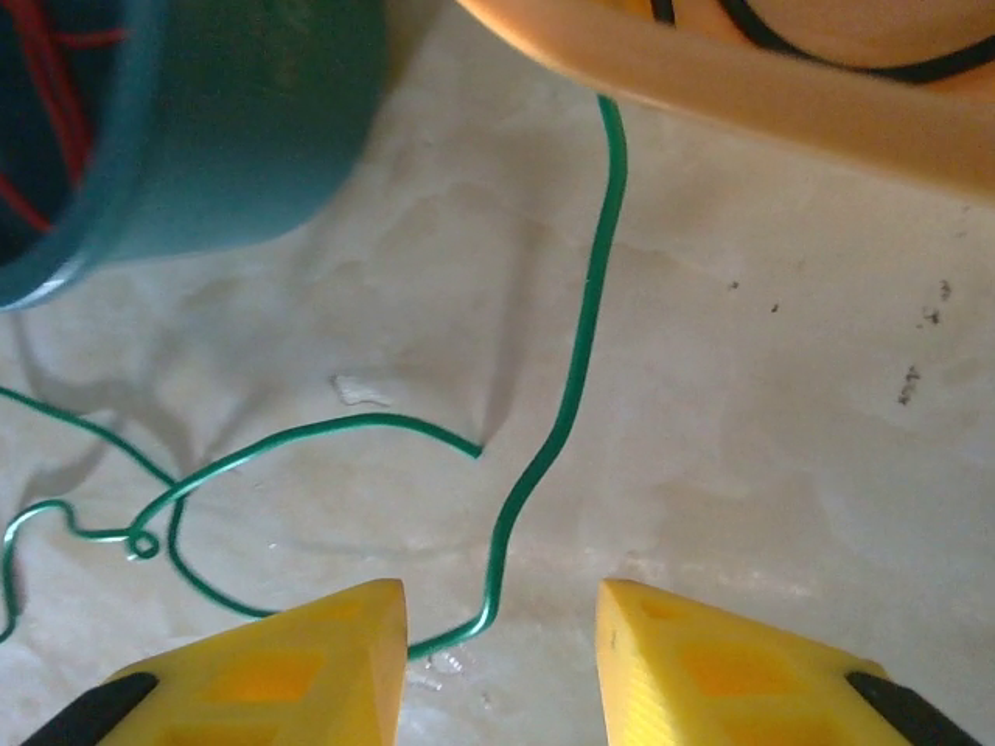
Question: What is the lateral distance, with direction, from the gripper tips to the teal bin at (233, 108)?
Answer: Left 3.6 cm.

Question: Give me the range from the camera to the teal bin at (233, 108).
Answer: 8.2 cm.

Question: In the picture from the camera on the wrist, what's the up/down difference between the teal bin at (233, 108) and the gripper's direction line?
Answer: Up 7.0 cm.

